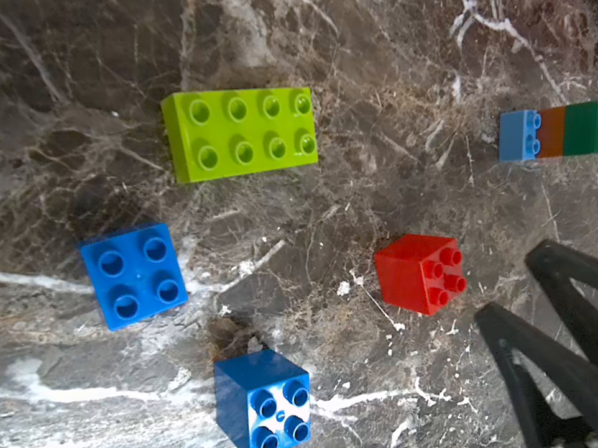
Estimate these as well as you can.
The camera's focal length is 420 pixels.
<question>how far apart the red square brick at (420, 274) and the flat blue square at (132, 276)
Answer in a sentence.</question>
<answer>The straight-line distance between the red square brick at (420, 274) and the flat blue square is 0.149 m.</answer>
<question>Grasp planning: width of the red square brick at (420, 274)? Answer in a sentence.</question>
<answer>Measured across, the red square brick at (420, 274) comes to 0.049 m.</answer>
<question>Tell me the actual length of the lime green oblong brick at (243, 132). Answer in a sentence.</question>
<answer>The physical length of the lime green oblong brick at (243, 132) comes to roughly 0.066 m.</answer>
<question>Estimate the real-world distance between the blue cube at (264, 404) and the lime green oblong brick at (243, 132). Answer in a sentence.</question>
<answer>Going straight from the blue cube to the lime green oblong brick at (243, 132) covers 0.107 m.</answer>
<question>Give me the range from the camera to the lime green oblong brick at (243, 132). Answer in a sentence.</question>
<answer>The depth at the lime green oblong brick at (243, 132) is 0.176 m.</answer>
